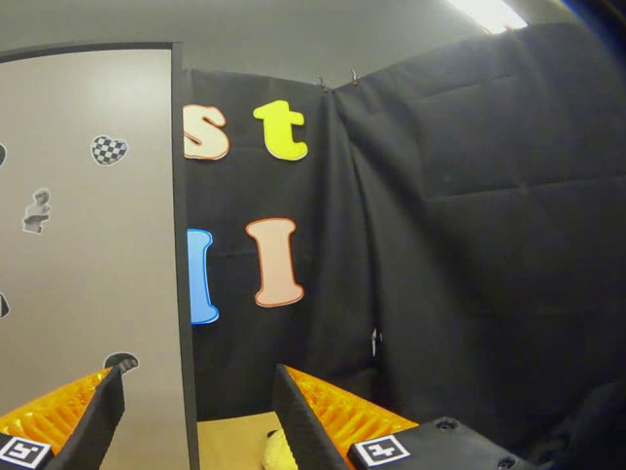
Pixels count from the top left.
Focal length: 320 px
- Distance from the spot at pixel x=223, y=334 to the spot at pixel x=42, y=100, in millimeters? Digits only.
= 928
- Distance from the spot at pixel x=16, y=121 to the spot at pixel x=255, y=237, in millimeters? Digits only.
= 825
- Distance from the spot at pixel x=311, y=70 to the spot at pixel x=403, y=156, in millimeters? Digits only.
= 754
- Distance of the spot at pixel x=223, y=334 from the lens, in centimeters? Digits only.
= 96
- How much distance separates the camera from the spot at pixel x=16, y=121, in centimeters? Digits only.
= 24
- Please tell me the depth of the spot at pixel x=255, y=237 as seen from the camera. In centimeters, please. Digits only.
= 102
